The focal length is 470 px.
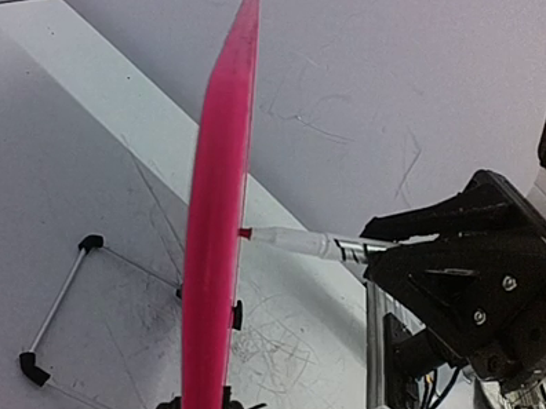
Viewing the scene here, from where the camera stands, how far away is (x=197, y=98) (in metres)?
0.718

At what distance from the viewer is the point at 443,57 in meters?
0.637

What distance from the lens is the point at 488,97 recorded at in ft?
2.129

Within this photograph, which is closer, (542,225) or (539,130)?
(542,225)

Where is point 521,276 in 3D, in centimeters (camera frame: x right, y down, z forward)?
(10.7, 3.1, 18.1)

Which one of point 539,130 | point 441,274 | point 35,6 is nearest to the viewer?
point 441,274

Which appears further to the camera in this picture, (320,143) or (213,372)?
(320,143)

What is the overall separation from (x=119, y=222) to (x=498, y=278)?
34.9 centimetres

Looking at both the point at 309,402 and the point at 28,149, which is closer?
the point at 28,149

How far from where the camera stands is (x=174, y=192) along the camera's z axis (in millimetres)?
540

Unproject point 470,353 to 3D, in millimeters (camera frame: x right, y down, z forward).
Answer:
(95, 70, 202)

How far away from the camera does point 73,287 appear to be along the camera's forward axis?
347mm

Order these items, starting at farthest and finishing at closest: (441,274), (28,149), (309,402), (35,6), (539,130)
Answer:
(539,130) > (35,6) > (309,402) > (28,149) > (441,274)

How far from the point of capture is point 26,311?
0.978 feet

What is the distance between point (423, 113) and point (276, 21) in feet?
0.846

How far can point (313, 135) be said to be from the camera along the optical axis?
2.341ft

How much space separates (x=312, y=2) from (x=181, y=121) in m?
0.259

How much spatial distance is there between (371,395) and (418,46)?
0.485m

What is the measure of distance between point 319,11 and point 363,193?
287 mm

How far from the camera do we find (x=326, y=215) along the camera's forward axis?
76.4 cm

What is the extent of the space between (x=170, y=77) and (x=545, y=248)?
2.078 feet

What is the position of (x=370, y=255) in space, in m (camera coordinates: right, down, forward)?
(0.038, 0.020, 0.180)

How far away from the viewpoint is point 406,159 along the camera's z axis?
70.7cm
